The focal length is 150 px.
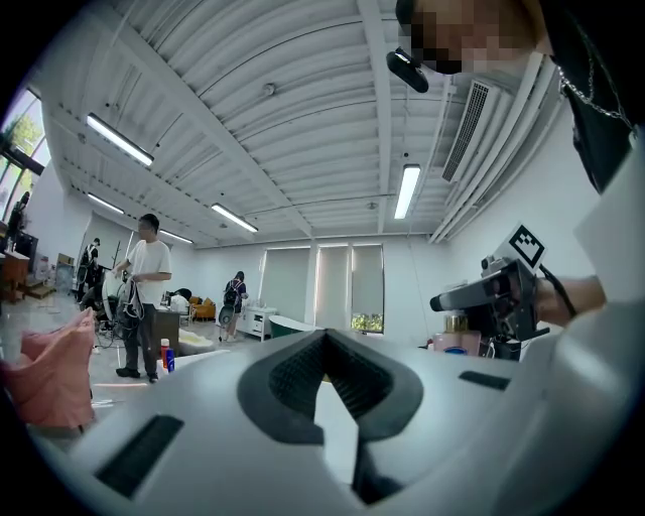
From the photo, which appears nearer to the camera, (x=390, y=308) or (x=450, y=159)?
(x=450, y=159)

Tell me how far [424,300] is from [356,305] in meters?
1.559

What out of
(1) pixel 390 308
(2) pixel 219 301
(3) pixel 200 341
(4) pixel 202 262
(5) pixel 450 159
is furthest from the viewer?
(4) pixel 202 262

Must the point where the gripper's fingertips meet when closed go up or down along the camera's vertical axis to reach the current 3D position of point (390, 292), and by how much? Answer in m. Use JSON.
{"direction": "down", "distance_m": 0.720}

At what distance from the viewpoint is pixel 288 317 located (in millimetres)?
3745

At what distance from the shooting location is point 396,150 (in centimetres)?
147.6

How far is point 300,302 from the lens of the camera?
12.324ft

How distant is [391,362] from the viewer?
7.4 cm

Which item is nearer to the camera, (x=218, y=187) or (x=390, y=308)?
(x=218, y=187)

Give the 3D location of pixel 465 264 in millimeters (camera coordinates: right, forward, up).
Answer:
(2769, 2330, -115)

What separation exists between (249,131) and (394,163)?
180.6 centimetres

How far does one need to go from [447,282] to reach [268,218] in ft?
14.310

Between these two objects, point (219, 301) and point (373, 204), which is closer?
point (373, 204)

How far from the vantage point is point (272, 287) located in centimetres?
412.7

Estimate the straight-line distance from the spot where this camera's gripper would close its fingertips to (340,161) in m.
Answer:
2.123

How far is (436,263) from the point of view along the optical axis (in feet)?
9.832

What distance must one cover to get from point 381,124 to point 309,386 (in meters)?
1.689

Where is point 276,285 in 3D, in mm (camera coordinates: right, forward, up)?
(-1295, 4105, -757)

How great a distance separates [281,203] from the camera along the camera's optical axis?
249.8 centimetres

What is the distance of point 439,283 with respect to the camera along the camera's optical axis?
287.7cm

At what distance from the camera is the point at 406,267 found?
3229mm

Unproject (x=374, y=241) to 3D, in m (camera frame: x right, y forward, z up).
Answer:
(1.268, 3.637, 0.429)

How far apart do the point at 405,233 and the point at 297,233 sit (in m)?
2.661

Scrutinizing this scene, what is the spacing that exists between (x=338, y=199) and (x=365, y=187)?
0.484 meters

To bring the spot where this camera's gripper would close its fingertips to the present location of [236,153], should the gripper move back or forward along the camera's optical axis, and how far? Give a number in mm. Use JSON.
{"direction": "forward", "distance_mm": 1352}

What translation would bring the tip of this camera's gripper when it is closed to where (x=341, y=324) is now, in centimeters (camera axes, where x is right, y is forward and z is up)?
(41.6, 328.9, -148.7)

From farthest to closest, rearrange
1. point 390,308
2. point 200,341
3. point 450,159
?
point 390,308 > point 200,341 > point 450,159
